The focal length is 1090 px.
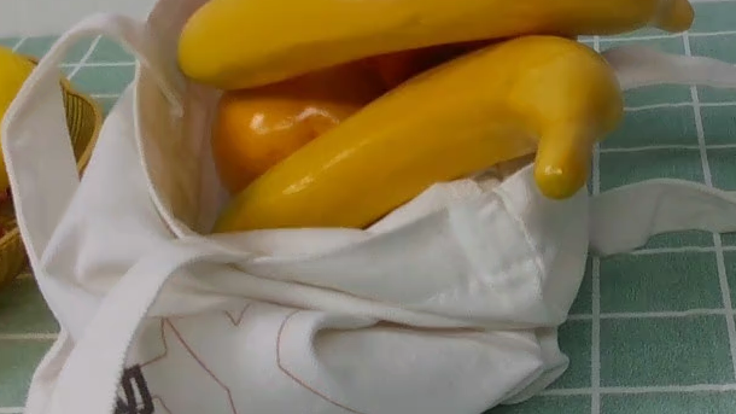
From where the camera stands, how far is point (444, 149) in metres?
0.360

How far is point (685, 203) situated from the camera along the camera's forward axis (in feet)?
1.372

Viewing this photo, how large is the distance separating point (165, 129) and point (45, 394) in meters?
0.102

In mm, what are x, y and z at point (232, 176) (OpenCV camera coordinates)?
(-51, -11, 429)

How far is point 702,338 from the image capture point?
37.3cm

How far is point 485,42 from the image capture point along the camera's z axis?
1.181 ft

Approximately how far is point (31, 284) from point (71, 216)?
0.133 metres

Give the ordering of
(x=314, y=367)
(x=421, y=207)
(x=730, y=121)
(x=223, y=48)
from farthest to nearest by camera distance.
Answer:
1. (x=730, y=121)
2. (x=223, y=48)
3. (x=421, y=207)
4. (x=314, y=367)

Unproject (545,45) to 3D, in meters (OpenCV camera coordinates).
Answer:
(0.053, -0.049, 0.327)

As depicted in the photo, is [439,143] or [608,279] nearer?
[439,143]

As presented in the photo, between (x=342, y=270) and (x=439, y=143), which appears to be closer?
(x=342, y=270)

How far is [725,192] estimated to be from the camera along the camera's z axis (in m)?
0.410

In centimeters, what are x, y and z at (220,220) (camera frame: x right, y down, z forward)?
(-5.2, 0.5, 40.5)

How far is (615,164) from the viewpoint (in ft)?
1.567

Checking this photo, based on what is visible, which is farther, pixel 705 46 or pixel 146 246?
pixel 705 46

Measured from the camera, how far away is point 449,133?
35.6 centimetres

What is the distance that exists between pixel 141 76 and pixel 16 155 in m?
0.050

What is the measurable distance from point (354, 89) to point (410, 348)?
119 millimetres

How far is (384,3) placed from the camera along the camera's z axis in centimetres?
34.6

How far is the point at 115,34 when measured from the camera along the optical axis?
1.349ft

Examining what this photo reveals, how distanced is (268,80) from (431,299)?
112mm

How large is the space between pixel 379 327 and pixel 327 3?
10.6cm

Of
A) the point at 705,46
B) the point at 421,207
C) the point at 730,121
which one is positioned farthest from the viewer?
the point at 705,46
